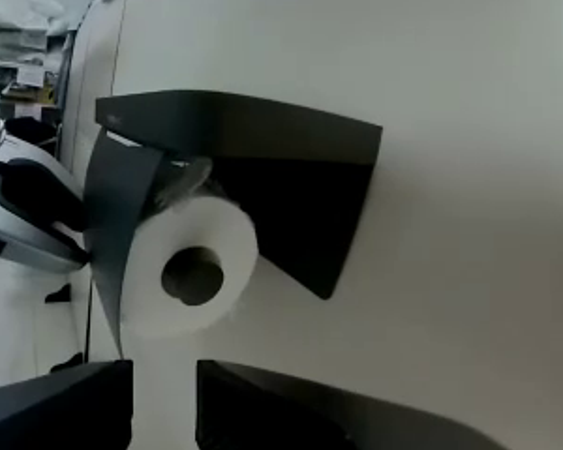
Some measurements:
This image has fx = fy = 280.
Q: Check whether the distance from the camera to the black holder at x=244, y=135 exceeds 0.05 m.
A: yes
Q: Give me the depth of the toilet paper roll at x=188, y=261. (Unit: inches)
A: 5.4 in
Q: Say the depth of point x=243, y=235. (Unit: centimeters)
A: 15.1 cm
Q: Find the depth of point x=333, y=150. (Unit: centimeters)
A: 13.4 cm
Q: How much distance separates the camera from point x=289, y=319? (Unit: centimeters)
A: 19.8 cm
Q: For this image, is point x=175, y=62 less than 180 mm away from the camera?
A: no
